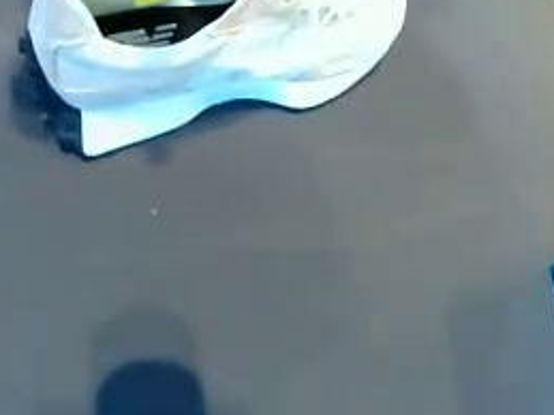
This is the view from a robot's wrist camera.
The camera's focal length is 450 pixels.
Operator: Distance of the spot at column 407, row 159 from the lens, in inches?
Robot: About 13.6 inches.
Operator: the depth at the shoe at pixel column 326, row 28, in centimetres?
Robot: The camera is 28.2 centimetres from the shoe at pixel column 326, row 28.
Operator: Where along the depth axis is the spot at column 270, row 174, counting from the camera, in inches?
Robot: 12.1 inches.
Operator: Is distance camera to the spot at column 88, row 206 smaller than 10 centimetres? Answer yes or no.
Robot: No
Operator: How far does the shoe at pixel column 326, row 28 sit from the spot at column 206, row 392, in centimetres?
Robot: approx 24.3 centimetres
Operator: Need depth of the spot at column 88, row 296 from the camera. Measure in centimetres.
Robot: It's roughly 25.1 centimetres from the lens.
